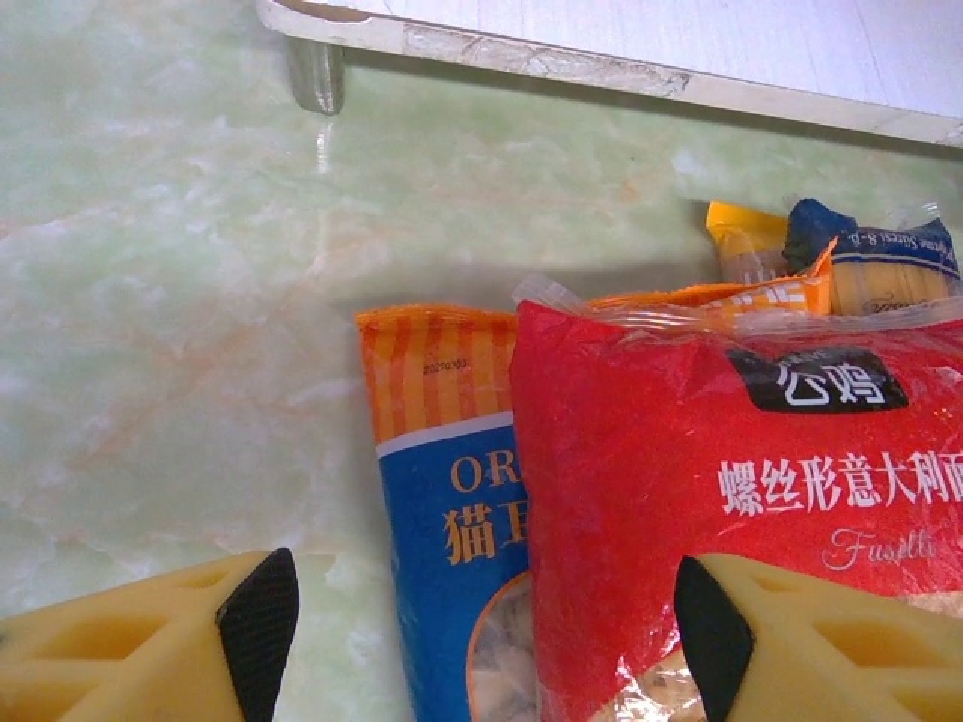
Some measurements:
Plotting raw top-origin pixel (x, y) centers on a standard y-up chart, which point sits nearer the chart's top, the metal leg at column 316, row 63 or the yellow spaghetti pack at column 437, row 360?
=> The yellow spaghetti pack
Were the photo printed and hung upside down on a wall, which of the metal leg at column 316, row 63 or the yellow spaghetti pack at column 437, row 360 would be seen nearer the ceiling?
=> The yellow spaghetti pack
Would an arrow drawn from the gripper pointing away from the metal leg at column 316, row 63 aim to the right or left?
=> Right
